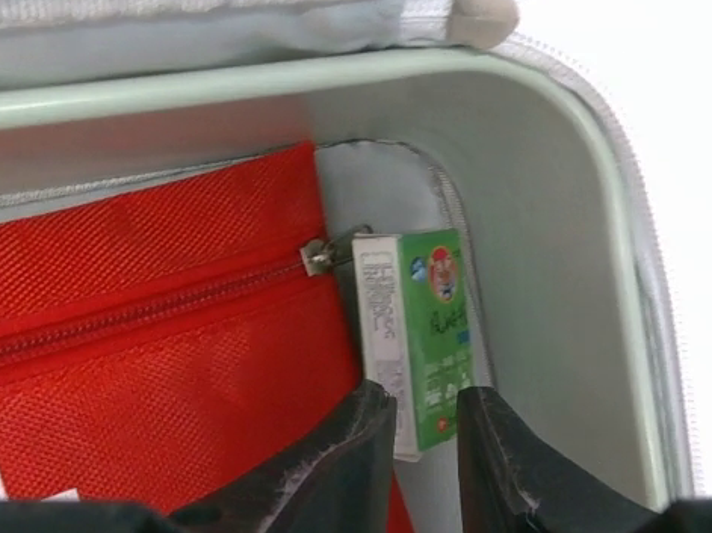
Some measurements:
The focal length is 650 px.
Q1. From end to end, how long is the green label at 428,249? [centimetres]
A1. about 5 centimetres

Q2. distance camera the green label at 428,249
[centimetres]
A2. about 17 centimetres

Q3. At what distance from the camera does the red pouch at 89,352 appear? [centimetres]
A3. about 14 centimetres

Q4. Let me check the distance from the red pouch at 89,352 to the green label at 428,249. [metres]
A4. about 0.08 metres

